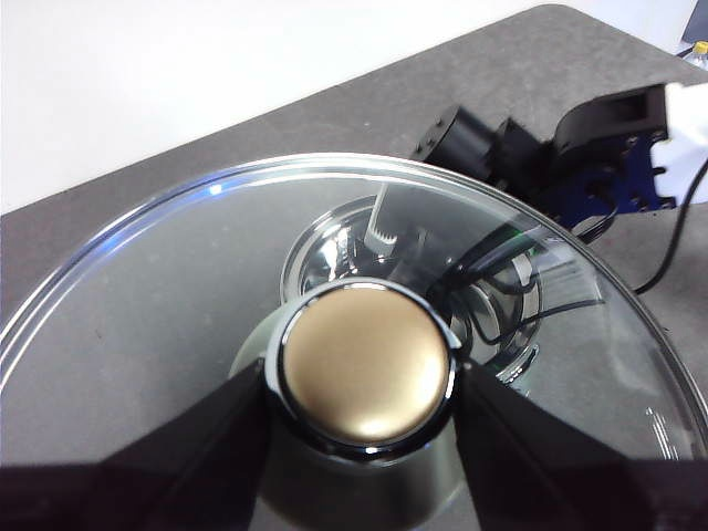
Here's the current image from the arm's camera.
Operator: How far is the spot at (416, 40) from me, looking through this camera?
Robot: about 966 millimetres
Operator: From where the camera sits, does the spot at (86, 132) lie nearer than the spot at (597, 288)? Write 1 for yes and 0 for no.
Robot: 0
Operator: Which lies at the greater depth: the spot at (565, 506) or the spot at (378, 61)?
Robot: the spot at (378, 61)
